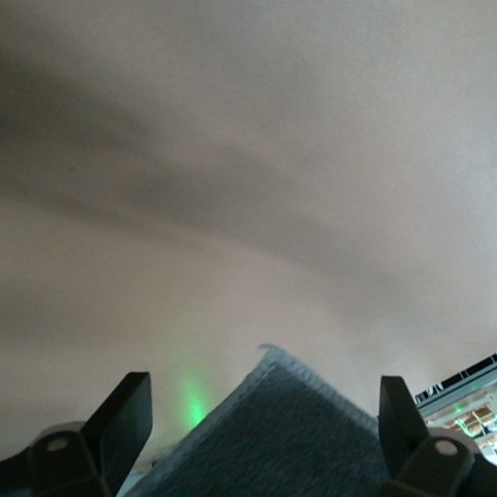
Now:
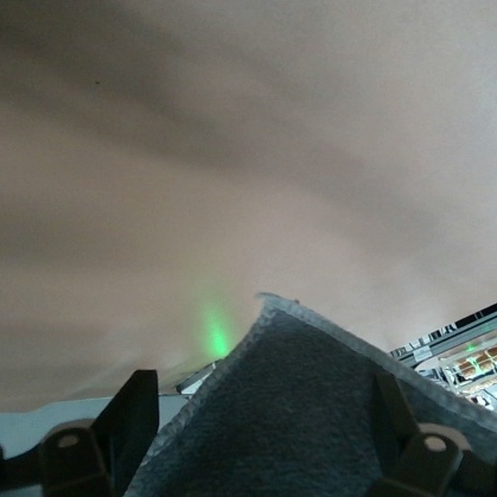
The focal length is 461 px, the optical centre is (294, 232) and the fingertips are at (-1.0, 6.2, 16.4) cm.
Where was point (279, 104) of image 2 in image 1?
[257, 178]
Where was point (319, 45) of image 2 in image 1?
[292, 125]
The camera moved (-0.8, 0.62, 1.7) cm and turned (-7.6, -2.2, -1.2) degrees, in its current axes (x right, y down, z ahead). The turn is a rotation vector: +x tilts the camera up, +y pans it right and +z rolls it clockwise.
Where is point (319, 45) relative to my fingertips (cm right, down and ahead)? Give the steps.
Match in image 1: (292, 125)
Lens distortion: small, but there's too little parallax to triangulate reliably
Estimated depth ≈ 30.7 cm
Right of the camera = (x - centre x) · depth / focal length = (319 - 294) · 30.7 / 461 = 1.7 cm
Down from the camera = (y - centre y) · depth / focal length = (45 - 232) · 30.7 / 461 = -12.5 cm
Offset = (right, down, depth) - fingertips = (1.7, -12.5, 30.7) - (-1.0, 6.2, 16.4) = (2.7, -18.7, 14.3) cm
Between the fingers? no
